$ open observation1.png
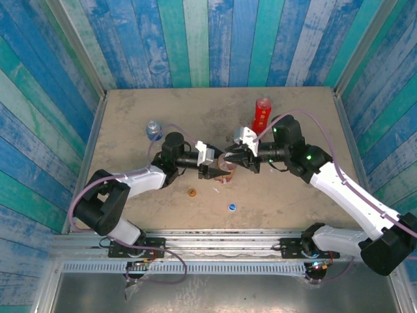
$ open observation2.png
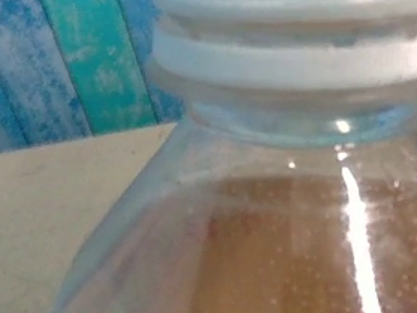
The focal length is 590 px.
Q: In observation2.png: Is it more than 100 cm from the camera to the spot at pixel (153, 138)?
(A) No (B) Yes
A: (A) No
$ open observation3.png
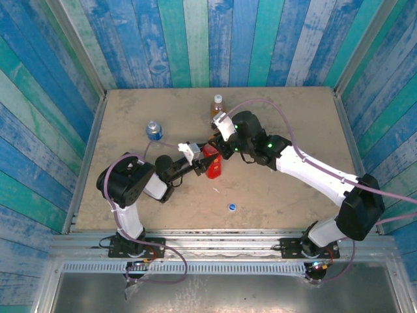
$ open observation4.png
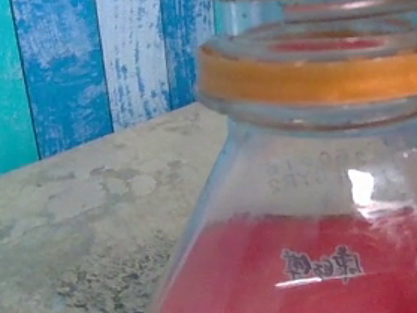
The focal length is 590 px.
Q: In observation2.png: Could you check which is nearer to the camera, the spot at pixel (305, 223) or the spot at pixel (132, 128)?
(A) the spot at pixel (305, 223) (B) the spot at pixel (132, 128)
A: (A) the spot at pixel (305, 223)
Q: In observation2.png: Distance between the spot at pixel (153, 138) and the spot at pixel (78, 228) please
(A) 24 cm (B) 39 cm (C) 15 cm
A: (C) 15 cm
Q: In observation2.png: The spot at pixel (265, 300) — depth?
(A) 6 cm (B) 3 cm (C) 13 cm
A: (A) 6 cm
